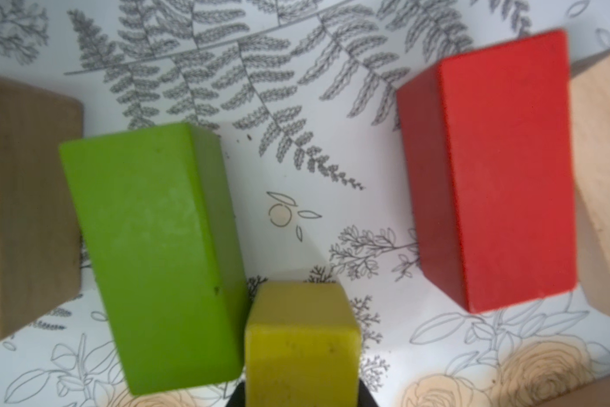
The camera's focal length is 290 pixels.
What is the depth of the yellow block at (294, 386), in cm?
7.2
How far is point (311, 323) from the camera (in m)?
0.07
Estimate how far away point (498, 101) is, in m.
0.07
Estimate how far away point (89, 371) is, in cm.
10.7
